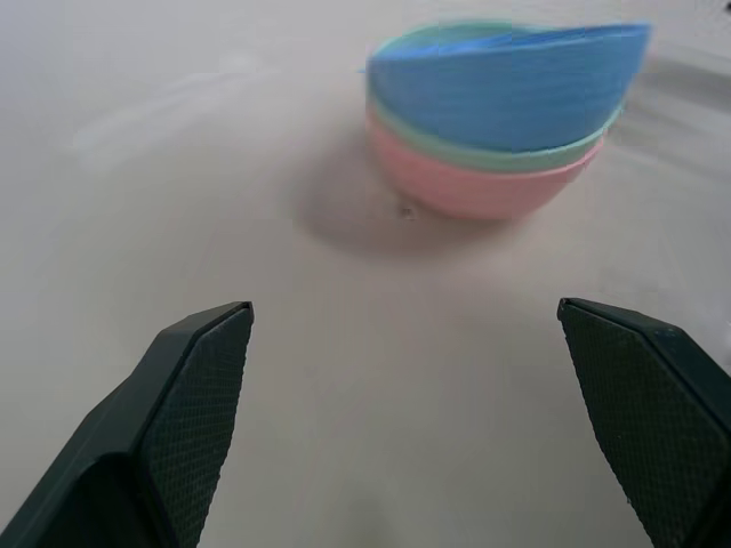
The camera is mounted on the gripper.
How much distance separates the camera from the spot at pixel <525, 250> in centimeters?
24.9 cm
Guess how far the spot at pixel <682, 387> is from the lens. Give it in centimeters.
6.4 cm
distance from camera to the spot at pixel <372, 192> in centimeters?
27.3 cm
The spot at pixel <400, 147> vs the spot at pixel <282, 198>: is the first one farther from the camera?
no
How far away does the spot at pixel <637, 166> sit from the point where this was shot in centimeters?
30.4 cm
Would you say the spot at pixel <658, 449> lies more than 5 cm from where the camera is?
yes
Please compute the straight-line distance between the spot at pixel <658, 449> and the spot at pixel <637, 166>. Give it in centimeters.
29.2 cm
